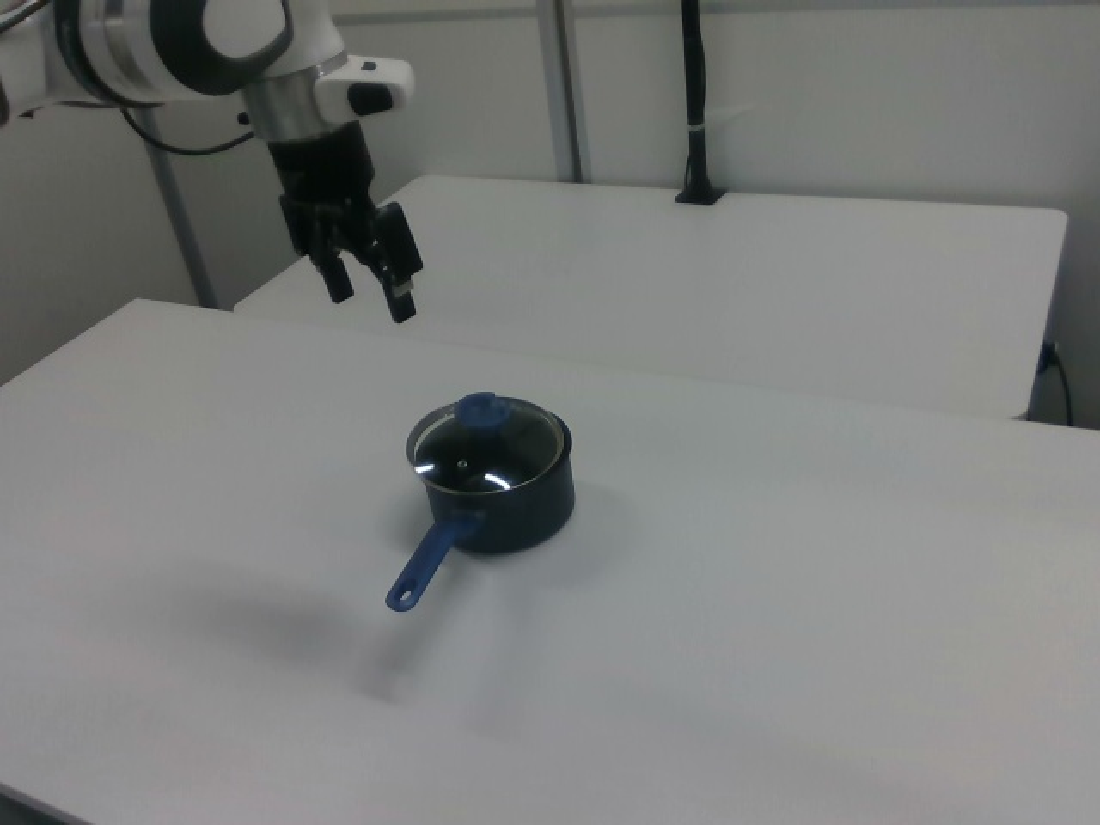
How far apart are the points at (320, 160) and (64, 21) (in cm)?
19.6
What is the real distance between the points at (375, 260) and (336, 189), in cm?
6.5
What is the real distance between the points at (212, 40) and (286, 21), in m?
0.07
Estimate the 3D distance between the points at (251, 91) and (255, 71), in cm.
5.7
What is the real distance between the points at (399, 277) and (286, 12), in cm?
21.3
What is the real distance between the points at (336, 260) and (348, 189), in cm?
11.6
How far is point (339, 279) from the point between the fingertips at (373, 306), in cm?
4.7
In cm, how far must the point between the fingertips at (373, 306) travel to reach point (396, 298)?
5.6
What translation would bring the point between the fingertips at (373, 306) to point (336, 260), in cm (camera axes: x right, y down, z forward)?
-3.6, -4.3, 1.2
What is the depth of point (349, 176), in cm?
82.7
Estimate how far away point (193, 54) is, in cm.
67.9
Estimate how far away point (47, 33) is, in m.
0.71
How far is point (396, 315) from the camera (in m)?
0.88
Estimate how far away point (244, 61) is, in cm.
70.3
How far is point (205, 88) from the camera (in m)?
0.70
